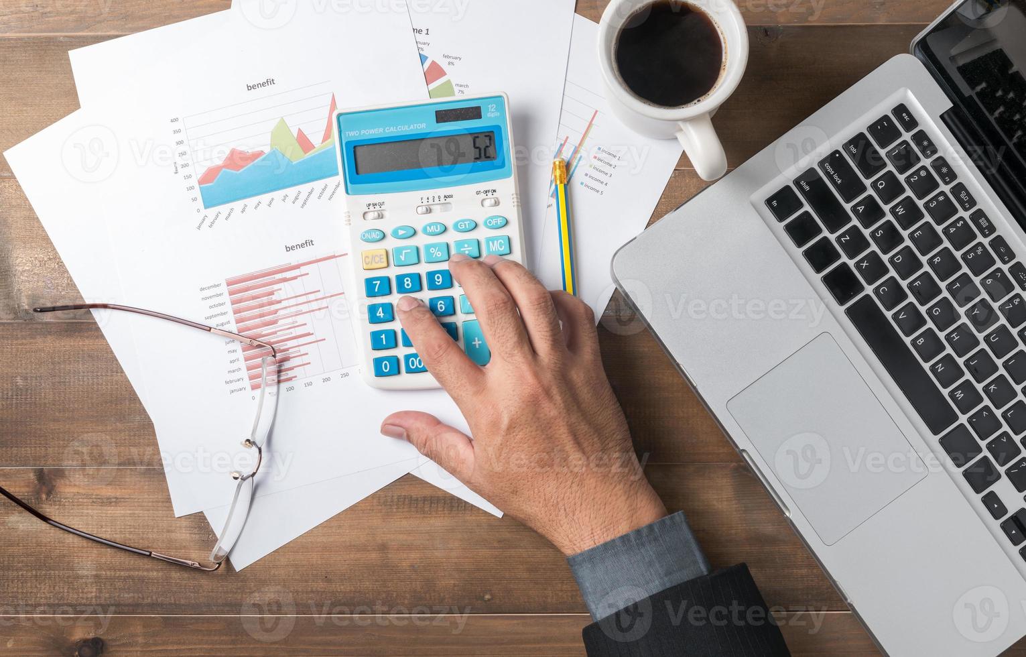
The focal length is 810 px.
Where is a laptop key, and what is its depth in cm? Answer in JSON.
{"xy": [902, 363], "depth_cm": 46.3}
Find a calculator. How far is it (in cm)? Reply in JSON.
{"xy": [425, 220], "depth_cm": 50.7}
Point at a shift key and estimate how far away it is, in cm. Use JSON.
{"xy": [823, 200], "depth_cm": 46.8}
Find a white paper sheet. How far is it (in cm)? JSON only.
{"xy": [600, 175], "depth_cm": 52.8}
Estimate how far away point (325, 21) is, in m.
0.534
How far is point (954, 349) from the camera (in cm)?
46.2
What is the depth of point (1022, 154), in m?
0.455
